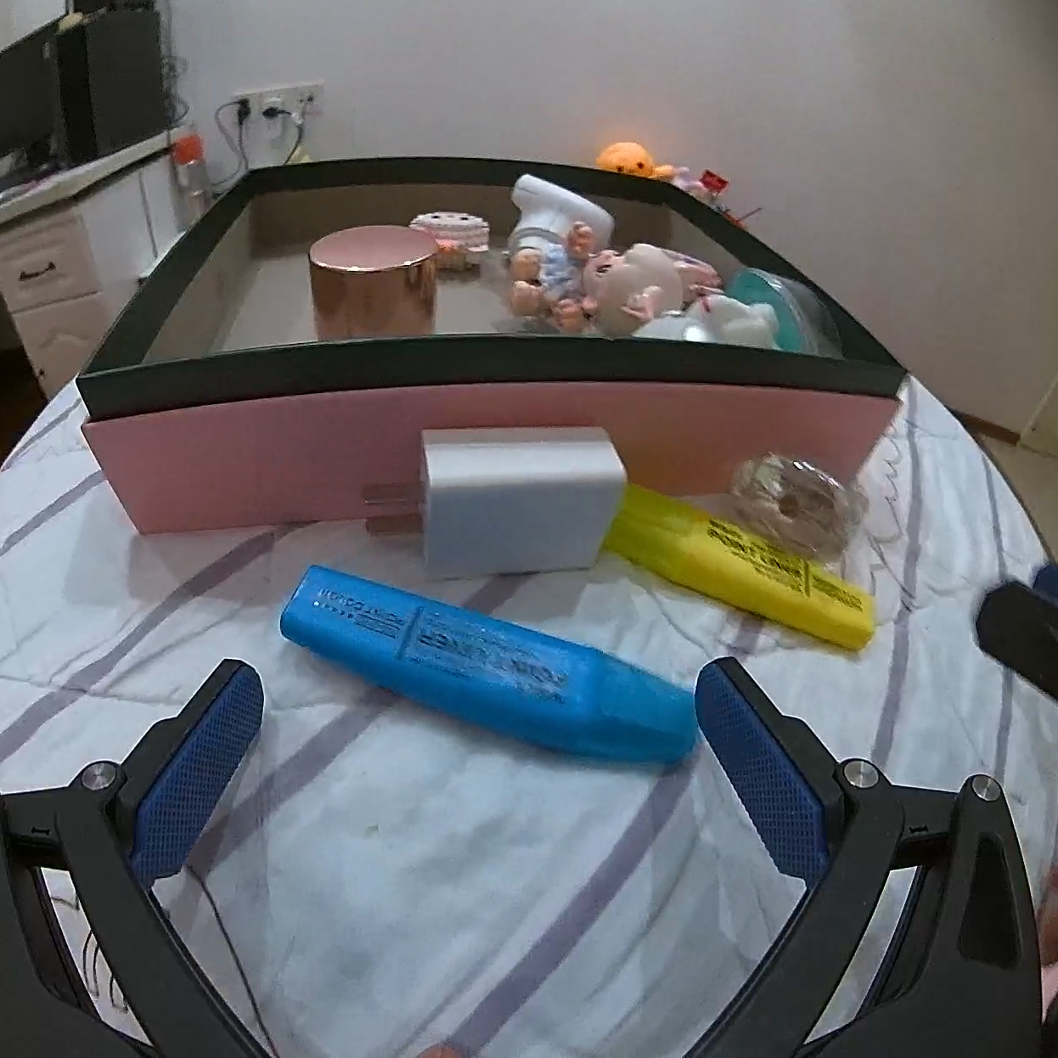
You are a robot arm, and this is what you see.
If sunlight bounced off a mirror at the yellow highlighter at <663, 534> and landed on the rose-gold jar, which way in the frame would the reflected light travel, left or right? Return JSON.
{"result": "left"}
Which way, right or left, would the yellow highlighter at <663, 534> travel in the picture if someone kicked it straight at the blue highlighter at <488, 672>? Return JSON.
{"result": "left"}
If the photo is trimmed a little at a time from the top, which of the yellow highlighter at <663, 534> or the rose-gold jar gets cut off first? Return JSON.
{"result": "the rose-gold jar"}
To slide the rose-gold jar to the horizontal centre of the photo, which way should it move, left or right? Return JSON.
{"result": "right"}
